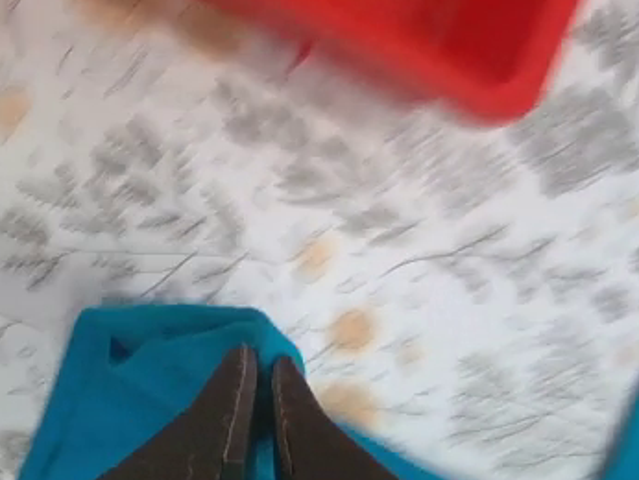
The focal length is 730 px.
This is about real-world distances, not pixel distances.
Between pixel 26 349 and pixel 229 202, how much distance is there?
102 millimetres

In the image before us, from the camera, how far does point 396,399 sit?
1.077 ft

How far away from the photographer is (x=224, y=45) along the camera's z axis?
1.000 ft

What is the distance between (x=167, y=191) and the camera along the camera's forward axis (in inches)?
11.72

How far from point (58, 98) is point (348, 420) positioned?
0.184 m

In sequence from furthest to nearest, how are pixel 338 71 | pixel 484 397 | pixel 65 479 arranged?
pixel 484 397, pixel 338 71, pixel 65 479

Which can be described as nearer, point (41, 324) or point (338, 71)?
point (41, 324)

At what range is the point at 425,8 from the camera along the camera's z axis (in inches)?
12.99

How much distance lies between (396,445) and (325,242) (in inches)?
3.87

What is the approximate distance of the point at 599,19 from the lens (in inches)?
14.17

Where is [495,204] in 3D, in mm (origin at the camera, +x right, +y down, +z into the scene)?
(81, -16, 344)

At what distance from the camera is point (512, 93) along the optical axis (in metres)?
0.256

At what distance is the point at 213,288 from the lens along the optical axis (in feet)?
0.995

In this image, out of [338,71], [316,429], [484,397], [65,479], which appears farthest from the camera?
[484,397]

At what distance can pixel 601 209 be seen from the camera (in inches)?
14.19

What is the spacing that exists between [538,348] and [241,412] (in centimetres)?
27.2

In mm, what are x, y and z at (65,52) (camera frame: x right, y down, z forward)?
(-101, -75, 286)

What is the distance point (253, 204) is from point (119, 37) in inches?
3.42

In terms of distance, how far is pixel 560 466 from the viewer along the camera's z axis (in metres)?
0.354

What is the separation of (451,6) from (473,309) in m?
0.137

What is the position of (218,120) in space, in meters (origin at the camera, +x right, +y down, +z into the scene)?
(-0.042, -0.050, 0.304)

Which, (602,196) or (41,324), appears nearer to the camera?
(41,324)

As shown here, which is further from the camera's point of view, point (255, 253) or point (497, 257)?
point (497, 257)
